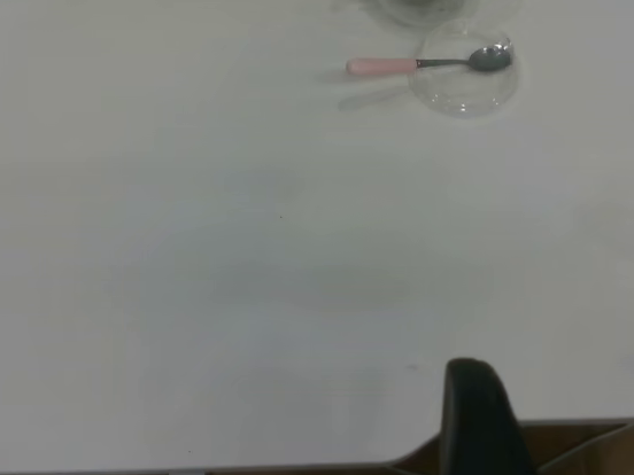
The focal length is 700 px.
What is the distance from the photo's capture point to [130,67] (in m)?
0.573

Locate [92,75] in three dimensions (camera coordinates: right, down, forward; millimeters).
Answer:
(-179, -130, 570)

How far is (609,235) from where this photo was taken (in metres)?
0.497

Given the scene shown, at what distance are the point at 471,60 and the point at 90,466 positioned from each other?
1.340 feet

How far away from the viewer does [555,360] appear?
0.458 meters

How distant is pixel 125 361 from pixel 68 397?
4.1cm

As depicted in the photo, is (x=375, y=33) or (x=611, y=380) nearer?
(x=611, y=380)

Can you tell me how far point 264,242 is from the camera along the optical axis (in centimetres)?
50.1

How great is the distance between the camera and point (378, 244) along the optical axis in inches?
19.63

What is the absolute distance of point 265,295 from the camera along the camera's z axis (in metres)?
0.483

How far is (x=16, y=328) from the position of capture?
1.562 ft

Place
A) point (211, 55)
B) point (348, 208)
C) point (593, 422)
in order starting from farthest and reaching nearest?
point (211, 55), point (348, 208), point (593, 422)

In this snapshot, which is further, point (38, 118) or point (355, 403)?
point (38, 118)

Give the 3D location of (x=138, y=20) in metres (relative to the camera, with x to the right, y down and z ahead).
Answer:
(-0.148, -0.181, 0.595)

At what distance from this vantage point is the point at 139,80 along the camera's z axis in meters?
0.567

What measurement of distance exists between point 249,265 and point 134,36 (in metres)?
0.232

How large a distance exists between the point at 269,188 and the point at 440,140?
13.6cm

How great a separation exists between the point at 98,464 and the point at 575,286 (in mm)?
332

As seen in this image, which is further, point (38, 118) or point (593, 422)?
point (38, 118)

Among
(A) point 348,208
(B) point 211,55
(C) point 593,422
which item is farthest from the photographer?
(B) point 211,55

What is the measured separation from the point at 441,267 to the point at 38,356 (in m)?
0.276

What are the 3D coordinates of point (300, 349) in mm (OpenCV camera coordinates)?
(-11, 74, 465)

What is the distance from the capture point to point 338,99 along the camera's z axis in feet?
1.827
